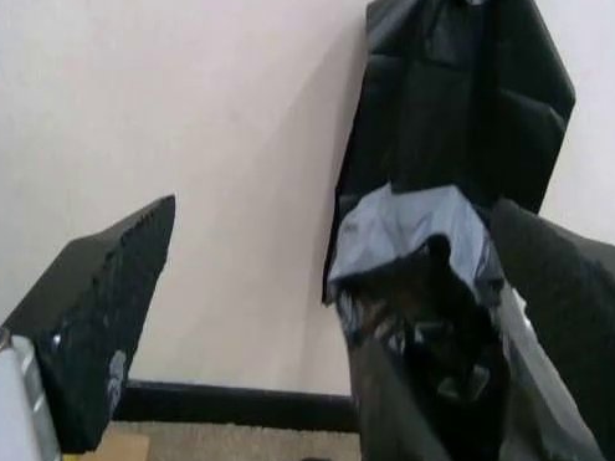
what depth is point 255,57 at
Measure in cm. Around 47.2 cm.
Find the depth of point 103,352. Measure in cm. Roughly 8.7 cm.
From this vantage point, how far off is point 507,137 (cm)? I'd say 50.5 cm.
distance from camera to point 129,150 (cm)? 47.9 cm or so.
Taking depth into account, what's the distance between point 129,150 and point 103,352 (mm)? About 438 mm apart.
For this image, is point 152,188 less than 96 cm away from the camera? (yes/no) yes
